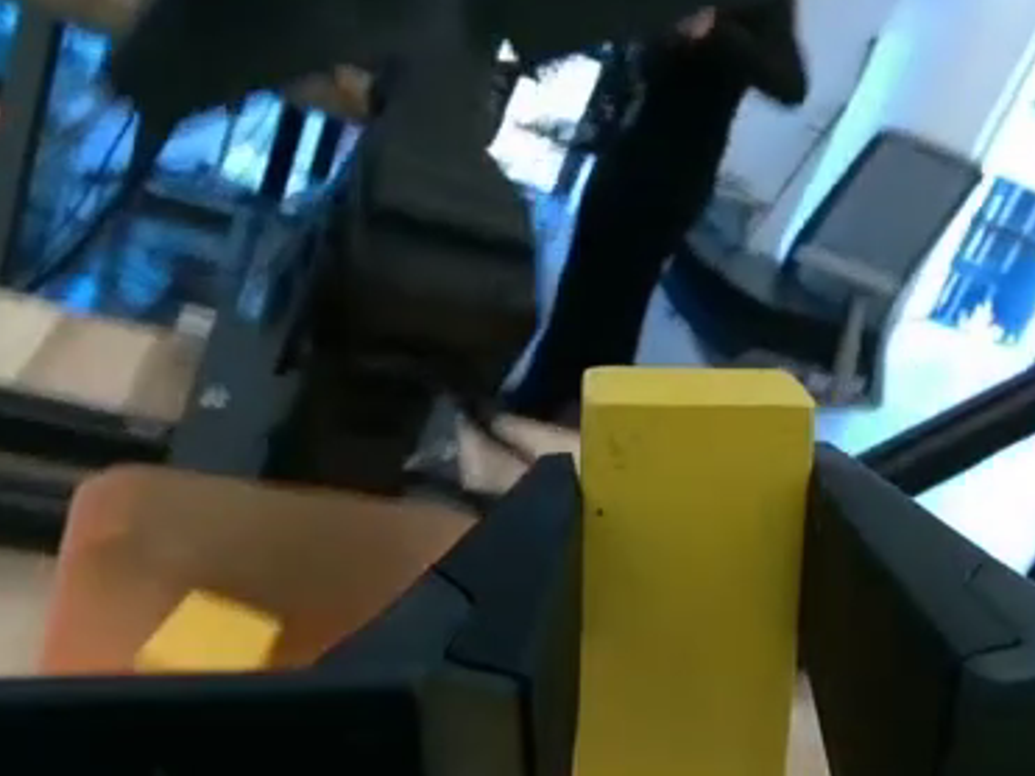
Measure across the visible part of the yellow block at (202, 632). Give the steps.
Real size ≈ 3.4 cm
Edge pixels: (157, 632), (280, 632)
Size in pixels = 280 - 157 = 123 px
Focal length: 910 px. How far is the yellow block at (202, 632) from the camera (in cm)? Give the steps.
Distance from the camera = focal length · real size / size in pixels = 910 · 3.4 / 123 = 25.2 cm
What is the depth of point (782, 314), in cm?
223.0
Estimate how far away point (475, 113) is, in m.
0.323
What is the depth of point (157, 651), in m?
0.249
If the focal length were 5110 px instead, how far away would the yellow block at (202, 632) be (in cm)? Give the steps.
Distance from the camera = focal length · real size / size in pixels = 5110 · 3.4 / 123 = 141.3 cm
